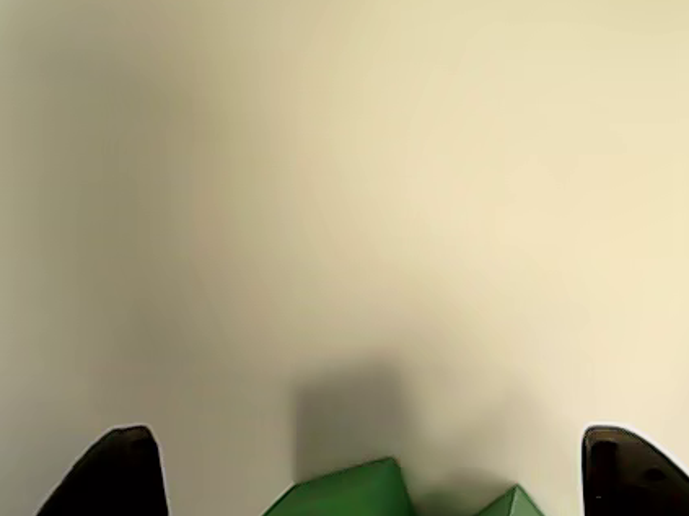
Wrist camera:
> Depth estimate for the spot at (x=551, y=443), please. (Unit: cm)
Around 17.1cm
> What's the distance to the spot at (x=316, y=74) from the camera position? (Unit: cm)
Around 17.5cm
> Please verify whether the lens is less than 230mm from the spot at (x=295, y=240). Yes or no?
Yes
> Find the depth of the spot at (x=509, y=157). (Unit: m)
Around 0.168m
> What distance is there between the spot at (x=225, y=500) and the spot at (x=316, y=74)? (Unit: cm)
Around 9.4cm
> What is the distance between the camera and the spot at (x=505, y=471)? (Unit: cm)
Around 17.4cm
